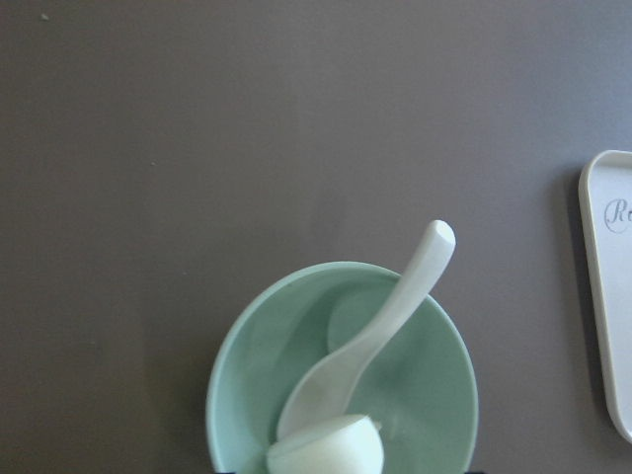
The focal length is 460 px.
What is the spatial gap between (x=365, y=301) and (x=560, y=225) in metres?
0.190

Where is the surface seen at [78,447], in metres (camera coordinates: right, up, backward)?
(-0.118, -0.103, -0.226)

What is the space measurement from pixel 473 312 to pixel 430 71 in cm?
17.1

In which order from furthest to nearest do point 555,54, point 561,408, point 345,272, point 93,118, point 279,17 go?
point 555,54 → point 561,408 → point 279,17 → point 93,118 → point 345,272

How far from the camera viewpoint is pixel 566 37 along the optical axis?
0.377 m

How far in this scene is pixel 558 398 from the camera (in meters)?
0.318

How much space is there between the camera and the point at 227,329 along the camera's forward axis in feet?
0.845

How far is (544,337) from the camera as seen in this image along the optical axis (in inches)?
12.70

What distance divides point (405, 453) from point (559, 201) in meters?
0.225

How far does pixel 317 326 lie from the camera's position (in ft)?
0.816

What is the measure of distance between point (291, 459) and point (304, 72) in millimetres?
225

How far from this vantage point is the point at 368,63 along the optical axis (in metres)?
0.312

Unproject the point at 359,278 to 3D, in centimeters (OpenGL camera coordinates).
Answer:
(2.2, -2.0, -23.2)

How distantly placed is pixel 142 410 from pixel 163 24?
0.218 meters

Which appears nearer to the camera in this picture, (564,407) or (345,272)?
(345,272)

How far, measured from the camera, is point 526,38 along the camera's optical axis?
1.189ft

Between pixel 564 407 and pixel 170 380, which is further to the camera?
pixel 564 407

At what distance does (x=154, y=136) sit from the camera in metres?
0.260

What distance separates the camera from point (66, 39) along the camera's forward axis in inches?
9.94

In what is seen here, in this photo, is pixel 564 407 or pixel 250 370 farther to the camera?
pixel 564 407

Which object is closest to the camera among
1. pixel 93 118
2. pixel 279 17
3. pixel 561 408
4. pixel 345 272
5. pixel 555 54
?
pixel 345 272

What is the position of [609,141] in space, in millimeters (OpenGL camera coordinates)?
(239, 80, -373)

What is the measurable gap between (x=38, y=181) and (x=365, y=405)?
0.688ft
